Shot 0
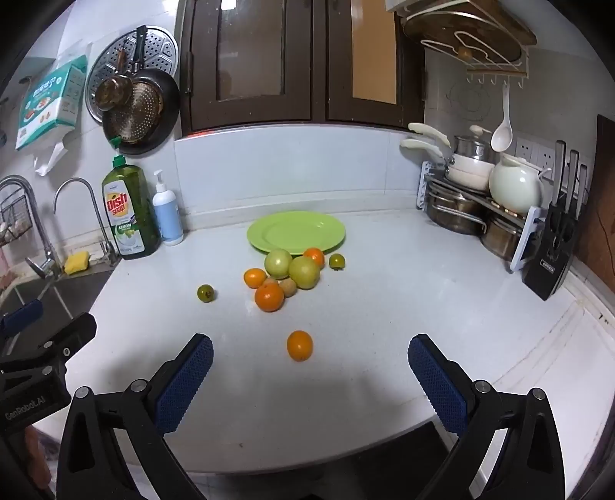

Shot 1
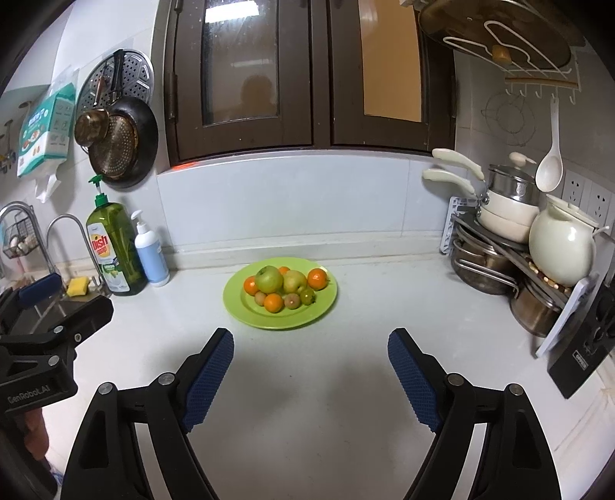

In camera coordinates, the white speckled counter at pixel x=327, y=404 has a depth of 0.271m.
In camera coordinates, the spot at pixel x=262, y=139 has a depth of 0.496m.
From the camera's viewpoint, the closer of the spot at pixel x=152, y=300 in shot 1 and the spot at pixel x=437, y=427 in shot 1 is the spot at pixel x=437, y=427 in shot 1.
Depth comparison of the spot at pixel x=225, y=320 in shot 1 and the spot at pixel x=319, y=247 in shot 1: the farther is the spot at pixel x=319, y=247 in shot 1.
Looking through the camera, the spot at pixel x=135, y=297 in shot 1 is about 0.454m away.
